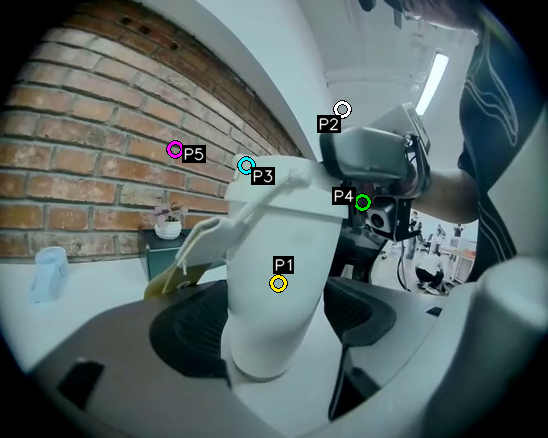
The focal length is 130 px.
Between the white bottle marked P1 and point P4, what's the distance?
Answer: Around 0.158 m, point to point.
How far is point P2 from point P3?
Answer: About 3.052 m apart.
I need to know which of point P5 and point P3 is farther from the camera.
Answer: I think point P5.
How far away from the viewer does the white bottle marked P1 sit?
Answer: Somewhere near 0.048 m.
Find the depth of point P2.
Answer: Maybe 1.876 m.
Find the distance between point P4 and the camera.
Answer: About 0.149 m.
